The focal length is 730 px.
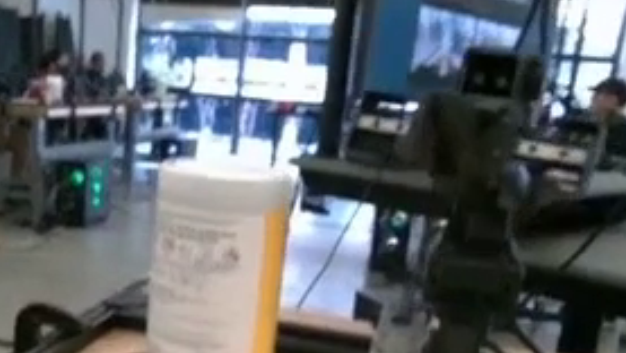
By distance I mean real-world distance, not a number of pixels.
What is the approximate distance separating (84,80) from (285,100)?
1428 millimetres

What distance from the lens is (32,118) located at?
14.904 ft

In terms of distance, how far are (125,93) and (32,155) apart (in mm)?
916

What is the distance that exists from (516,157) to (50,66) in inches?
190.50

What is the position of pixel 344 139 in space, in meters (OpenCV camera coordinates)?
(0.052, -0.065, 1.379)

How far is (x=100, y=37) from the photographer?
18.050 ft

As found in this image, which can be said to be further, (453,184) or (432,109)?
(453,184)

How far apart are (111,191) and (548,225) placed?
4.563 meters

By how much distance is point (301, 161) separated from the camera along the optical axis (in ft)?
4.673

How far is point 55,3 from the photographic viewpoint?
540.6cm

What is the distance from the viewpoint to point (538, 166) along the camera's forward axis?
560 millimetres

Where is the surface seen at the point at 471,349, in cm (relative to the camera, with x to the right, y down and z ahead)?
(15.2, 16.9, 72.9)

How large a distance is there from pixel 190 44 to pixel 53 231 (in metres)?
1.699

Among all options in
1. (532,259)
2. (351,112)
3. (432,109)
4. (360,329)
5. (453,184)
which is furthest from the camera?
(351,112)

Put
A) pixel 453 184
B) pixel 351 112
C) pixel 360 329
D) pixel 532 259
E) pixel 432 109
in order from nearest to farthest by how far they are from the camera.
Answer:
pixel 432 109 < pixel 453 184 < pixel 360 329 < pixel 532 259 < pixel 351 112

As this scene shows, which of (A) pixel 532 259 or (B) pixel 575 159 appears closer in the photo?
(B) pixel 575 159

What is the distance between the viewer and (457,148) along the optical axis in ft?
1.763

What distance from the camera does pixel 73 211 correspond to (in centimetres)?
475.2

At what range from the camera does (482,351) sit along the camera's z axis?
740 millimetres

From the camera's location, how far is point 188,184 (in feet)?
1.740

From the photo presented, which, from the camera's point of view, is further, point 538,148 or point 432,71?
point 432,71

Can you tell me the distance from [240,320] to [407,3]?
0.899 m

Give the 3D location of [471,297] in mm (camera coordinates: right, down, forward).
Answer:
(149, 117, 724)
